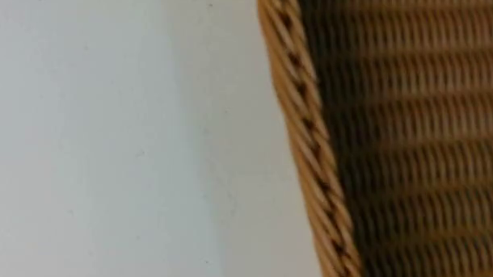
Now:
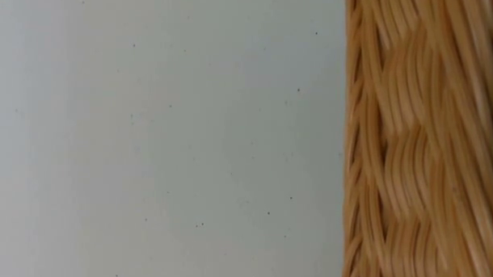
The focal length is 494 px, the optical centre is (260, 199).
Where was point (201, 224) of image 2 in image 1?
[140, 148]
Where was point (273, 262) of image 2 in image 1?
[218, 171]
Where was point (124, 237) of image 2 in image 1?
[69, 172]
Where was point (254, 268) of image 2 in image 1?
[200, 180]
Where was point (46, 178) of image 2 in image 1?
out of view
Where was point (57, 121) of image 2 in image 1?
out of view
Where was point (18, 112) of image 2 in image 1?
out of view
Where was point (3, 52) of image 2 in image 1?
out of view
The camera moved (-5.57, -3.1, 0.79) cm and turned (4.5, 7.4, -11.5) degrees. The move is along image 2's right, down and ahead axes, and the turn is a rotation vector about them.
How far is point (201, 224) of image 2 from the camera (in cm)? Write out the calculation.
Same point in image 1: (140, 148)
Lens distortion: small
With the camera's turn undone = (140, 148) rotated by (-4.5, -7.4, 11.5) degrees = (81, 155)
Shift in x = 81 − 201 = -120 px
Pixels from centre = 81 − 260 = -179 px
Depth = (focal length × move right − pixels from centre × move ahead) / shift = (494 × (-5.57) − (-179) × 0.79) / (-120) = (-2751.58 − (-141.41)) / (-120) = -2610.17 / (-120) = 21.8 cm
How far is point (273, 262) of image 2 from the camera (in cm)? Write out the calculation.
Same point in image 1: (218, 171)
Lens distortion: small
With the camera's turn undone = (218, 171) rotated by (-4.5, -7.4, 11.5) degrees = (156, 195)
Shift in x = 156 − 273 = -117 px
Pixels from centre = 156 − 260 = -104 px
Depth = (focal length × move right − pixels from centre × move ahead) / shift = (494 × (-5.57) − (-104) × 0.79) / (-117) = (-2751.58 − (-82.16)) / (-117) = -2669.42 / (-117) = 22.8 cm
